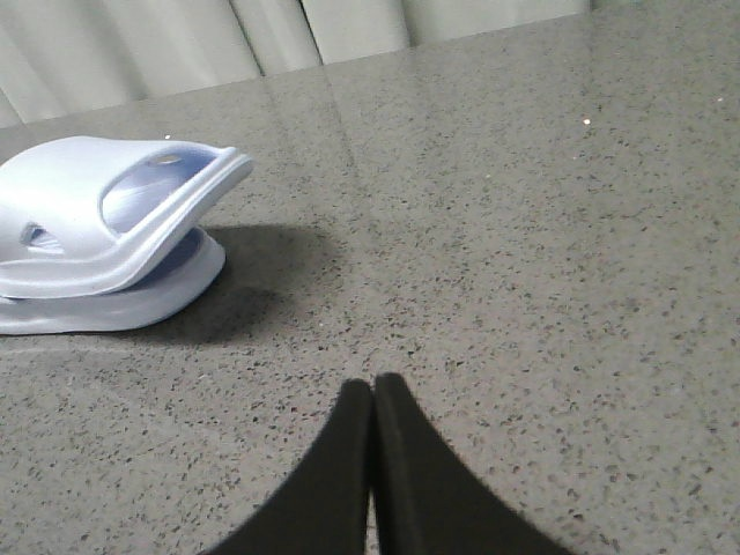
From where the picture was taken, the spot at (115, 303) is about 299 millimetres away.
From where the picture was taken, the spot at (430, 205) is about 335 millimetres away.
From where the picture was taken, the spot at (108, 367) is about 300 millimetres away.
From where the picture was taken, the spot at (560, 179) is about 319 millimetres away.
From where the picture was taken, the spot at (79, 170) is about 265 millimetres away.
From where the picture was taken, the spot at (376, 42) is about 574 millimetres away.
